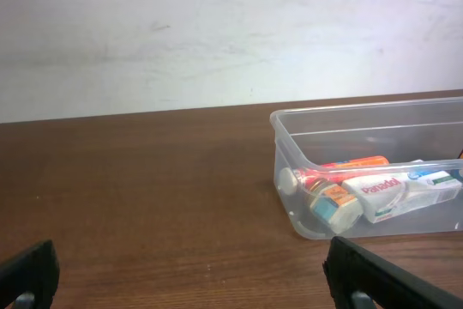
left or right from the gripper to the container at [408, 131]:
right
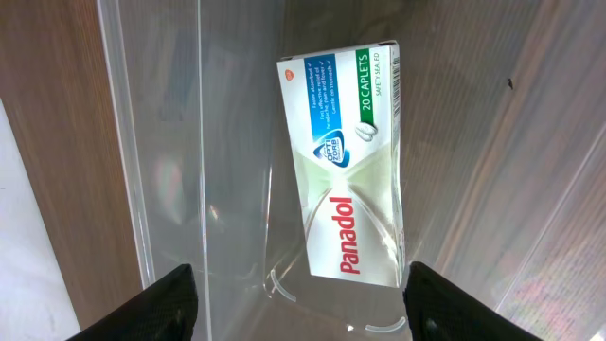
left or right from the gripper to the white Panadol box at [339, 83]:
right
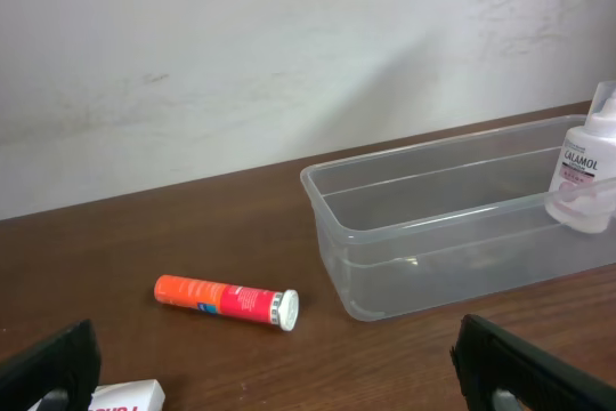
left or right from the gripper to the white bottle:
right
